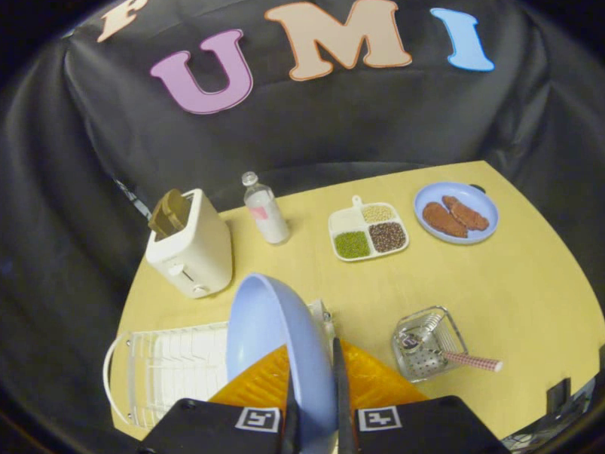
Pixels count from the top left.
So how far away from us is the white dish rack at (165, 369) in this picture, in metres? No need to be exact.

0.37 m or so.

The wooden table at (511, 298) or the spoon at (462, 359): which one is nearer the camera?

The nearer one is the spoon.

ok so the spot at pixel (467, 246) and the basket at (425, 344), which one is further away from the camera in this shot

The spot at pixel (467, 246) lies farther out.

I wonder if the spot at pixel (325, 179) is further away from the camera than the spot at pixel (323, 371).

Yes.

Quick one: depth of the spot at pixel (241, 205), in metres? No need to be exact.

Depth: 0.96 m.

